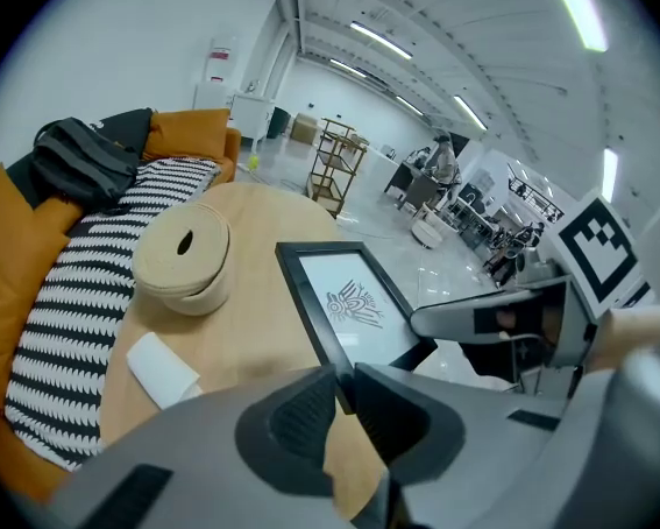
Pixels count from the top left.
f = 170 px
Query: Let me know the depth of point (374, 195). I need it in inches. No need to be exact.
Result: 115 inches
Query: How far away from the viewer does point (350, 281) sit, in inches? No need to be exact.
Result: 6 inches
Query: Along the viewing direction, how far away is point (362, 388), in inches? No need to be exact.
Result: 3 inches
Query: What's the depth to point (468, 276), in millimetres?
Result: 2254 millimetres
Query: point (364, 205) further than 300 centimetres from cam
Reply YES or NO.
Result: NO
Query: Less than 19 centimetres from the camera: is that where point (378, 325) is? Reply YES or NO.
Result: YES
